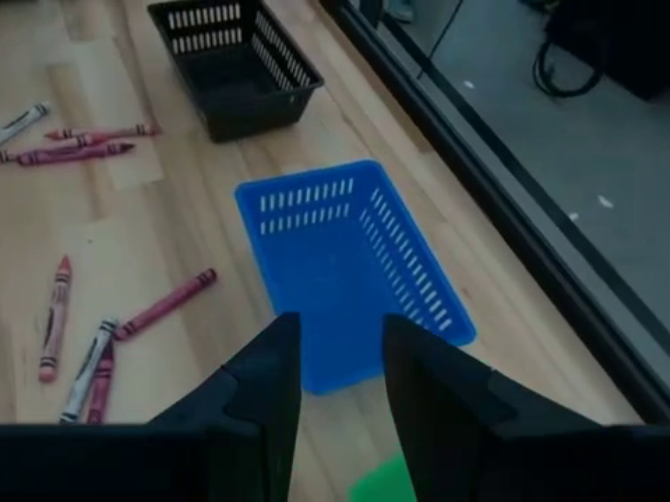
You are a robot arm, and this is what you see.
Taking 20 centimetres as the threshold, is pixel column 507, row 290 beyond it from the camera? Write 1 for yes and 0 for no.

1

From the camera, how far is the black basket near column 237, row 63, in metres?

I'd say 0.470 metres.

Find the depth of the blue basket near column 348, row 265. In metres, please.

Somewhere near 0.359 metres.

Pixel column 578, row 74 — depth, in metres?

The depth is 2.125 metres.

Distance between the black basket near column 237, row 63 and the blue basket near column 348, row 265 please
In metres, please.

It comes to 0.261 metres.

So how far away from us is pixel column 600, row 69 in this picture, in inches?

About 84.3 inches from the camera.

